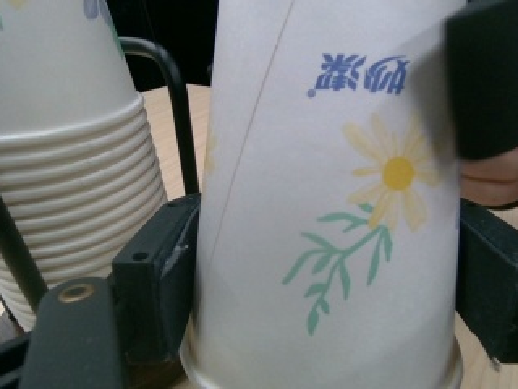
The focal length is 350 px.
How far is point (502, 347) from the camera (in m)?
0.063
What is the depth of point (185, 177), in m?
0.146
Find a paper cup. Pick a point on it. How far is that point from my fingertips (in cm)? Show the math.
Where the fingertips would meet: at (311, 218), depth ≈ 11.4 cm
Paper cup: at (327, 229), depth ≈ 5.7 cm
Forward = object depth − fingertip depth = 5.7 − 11.4 = -5.7 cm
Right of the fingertips ≈ -0.2 cm
Down from the fingertips ≈ -0.2 cm
Total distance = √(forward² + right² + down²) = √((-5.7)² + (-0.2)² + (-0.2)²) = 5.7 cm
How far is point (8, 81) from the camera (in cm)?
9.4
